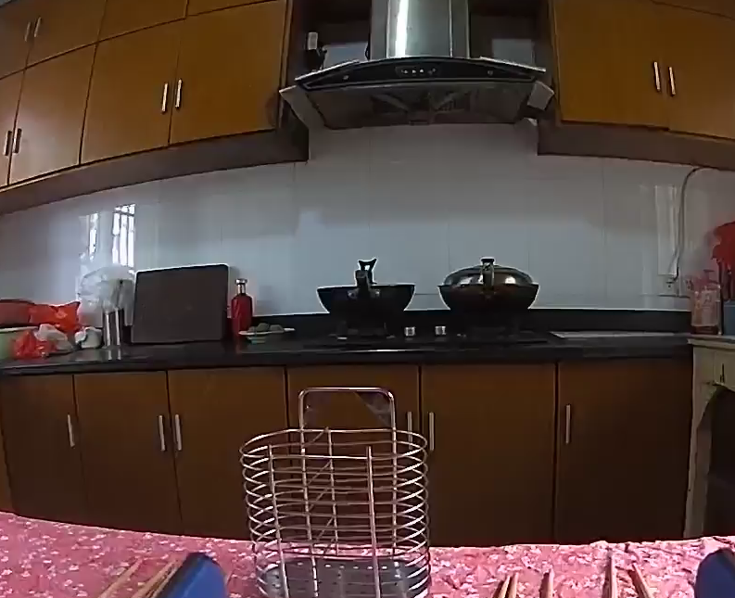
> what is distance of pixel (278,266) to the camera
2.17 metres.
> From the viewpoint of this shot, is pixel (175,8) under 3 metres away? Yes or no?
Yes.
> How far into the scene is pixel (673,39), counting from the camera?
1.64 metres.
